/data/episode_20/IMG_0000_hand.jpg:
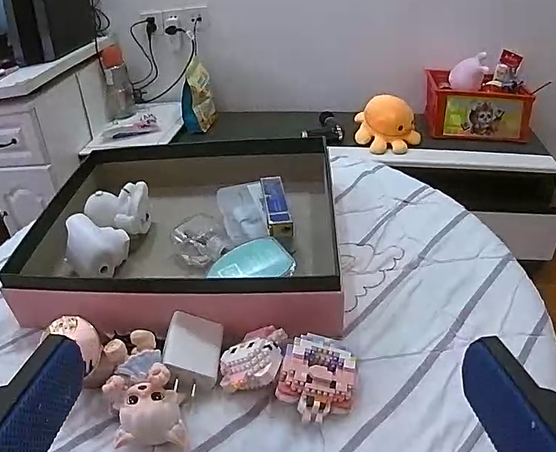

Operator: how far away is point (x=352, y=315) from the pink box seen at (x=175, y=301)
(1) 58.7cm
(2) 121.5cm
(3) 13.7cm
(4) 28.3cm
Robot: 3
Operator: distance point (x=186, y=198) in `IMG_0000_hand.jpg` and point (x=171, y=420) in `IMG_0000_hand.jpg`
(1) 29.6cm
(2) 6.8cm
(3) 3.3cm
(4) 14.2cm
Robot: 1
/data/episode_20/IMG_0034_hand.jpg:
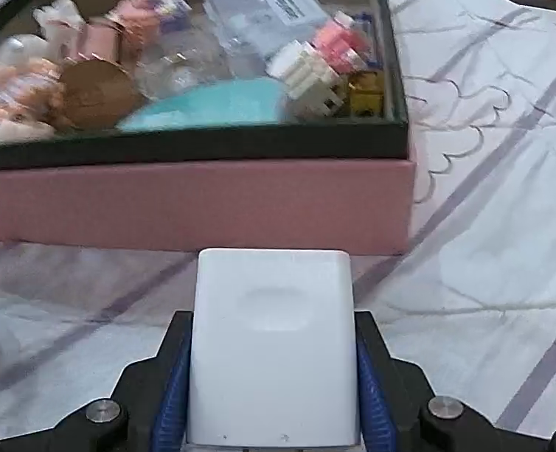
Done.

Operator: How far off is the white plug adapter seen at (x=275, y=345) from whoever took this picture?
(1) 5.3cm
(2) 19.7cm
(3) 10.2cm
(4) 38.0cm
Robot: 3
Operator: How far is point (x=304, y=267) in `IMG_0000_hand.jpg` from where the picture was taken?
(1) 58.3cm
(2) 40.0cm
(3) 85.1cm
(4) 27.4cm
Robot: 2
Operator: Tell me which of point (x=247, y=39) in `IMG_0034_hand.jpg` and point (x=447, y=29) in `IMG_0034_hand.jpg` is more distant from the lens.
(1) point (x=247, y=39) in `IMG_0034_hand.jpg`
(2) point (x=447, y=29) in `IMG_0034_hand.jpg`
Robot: 2
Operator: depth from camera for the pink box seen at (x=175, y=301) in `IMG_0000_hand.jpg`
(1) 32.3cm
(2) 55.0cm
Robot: 1
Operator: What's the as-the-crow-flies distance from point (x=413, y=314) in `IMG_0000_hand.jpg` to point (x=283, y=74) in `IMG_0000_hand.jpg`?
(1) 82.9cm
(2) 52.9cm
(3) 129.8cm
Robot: 3
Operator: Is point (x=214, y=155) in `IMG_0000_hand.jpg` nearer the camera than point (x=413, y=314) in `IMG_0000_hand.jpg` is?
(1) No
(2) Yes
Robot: 1
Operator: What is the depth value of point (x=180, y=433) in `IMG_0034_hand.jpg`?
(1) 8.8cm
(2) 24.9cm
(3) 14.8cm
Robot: 1
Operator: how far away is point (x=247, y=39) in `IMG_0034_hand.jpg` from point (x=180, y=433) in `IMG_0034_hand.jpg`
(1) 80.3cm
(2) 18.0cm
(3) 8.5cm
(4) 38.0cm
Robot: 2
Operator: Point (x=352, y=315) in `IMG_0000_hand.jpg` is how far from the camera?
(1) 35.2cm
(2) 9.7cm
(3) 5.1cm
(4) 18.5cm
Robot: 1
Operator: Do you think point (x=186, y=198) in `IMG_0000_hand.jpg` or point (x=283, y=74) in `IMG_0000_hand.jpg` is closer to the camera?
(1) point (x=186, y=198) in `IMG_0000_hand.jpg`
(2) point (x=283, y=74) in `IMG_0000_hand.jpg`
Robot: 1
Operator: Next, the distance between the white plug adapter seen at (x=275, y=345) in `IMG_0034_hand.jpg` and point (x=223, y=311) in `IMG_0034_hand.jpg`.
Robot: 1.5cm.
